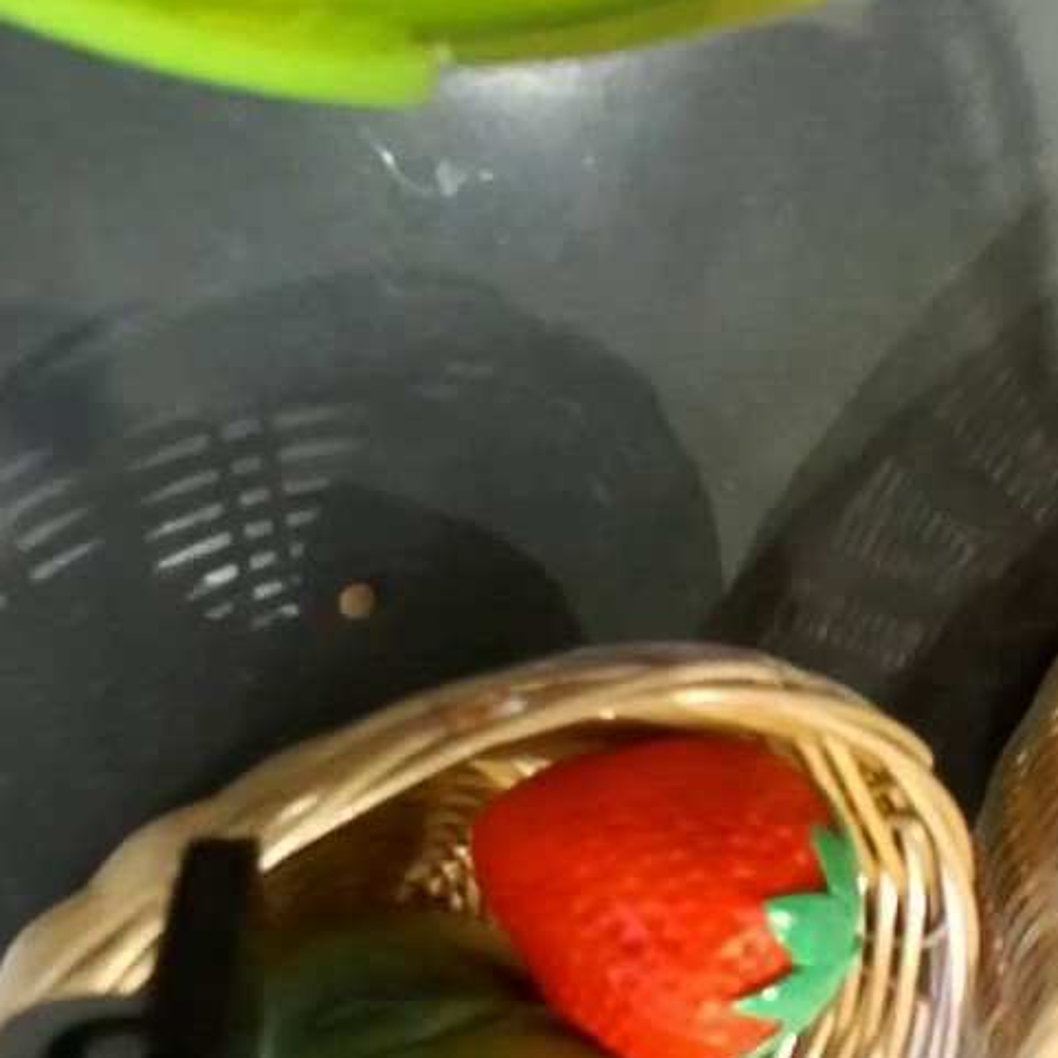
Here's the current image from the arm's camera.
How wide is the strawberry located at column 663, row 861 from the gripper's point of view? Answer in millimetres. Approximately 44 millimetres.
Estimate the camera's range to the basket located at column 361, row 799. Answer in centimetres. Depth: 18.0 centimetres.
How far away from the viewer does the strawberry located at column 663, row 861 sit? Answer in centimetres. The strawberry located at column 663, row 861 sits about 20.1 centimetres away.
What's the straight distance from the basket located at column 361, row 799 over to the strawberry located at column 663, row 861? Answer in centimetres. About 4.3 centimetres, straight-line.
